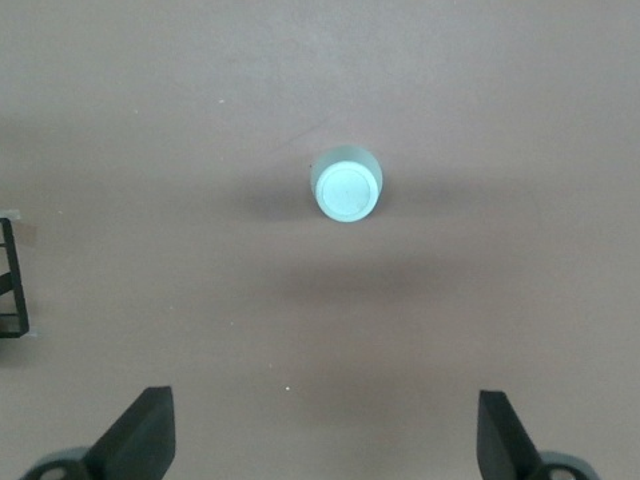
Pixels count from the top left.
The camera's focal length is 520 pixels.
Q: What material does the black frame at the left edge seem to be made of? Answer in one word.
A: Plastic
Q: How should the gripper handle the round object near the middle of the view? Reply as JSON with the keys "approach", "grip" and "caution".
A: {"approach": "from above, with one finger on each side", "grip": "gentle, around the outer sides", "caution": "avoid squeezing hard or knocking it over"}
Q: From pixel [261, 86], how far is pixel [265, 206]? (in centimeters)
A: about 12.4 centimetres
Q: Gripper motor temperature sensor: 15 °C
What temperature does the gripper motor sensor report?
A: 15 °C
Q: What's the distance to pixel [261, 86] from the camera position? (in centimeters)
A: about 52.5 centimetres
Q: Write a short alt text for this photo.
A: Gripper view of a plain surface and a pale object
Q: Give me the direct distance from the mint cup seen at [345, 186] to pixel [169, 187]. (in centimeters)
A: about 20.3 centimetres
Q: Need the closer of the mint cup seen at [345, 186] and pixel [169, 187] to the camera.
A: the mint cup seen at [345, 186]
